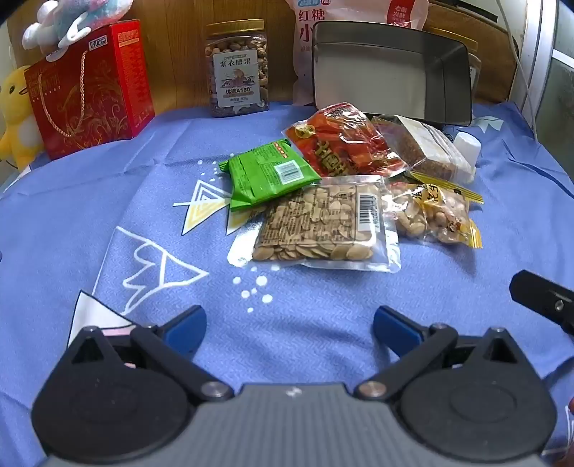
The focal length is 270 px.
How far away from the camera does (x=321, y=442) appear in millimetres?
43

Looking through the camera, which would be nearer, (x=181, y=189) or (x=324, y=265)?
(x=324, y=265)

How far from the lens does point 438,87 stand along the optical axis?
28.3cm

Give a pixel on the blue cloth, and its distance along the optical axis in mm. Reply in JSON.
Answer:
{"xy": [107, 201], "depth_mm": 216}

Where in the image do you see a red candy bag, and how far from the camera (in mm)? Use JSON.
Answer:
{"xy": [344, 142], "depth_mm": 208}

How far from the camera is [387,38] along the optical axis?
0.844ft

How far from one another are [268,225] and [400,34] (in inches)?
11.90

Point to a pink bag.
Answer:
(358,14)

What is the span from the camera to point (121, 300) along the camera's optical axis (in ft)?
0.478

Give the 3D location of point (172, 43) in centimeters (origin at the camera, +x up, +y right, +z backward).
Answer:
(34.4, -20.6, -32.3)

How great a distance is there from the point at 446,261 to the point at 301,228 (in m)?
0.107

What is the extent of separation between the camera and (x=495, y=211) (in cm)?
20.2

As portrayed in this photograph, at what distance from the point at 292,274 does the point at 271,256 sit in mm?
20

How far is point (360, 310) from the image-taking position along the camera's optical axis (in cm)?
14.8

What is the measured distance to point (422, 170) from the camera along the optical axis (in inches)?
7.76

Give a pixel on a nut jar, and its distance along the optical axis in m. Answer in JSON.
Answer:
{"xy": [239, 68], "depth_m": 0.308}

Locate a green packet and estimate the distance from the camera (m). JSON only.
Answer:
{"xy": [268, 173], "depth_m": 0.204}

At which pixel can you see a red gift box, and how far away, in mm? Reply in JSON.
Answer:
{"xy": [90, 86], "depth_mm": 246}

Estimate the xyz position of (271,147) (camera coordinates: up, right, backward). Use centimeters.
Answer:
(8.8, -2.0, -22.8)

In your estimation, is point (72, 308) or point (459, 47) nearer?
point (72, 308)

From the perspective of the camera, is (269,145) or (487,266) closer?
(487,266)

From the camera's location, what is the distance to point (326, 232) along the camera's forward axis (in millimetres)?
171

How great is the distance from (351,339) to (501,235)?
0.561 ft
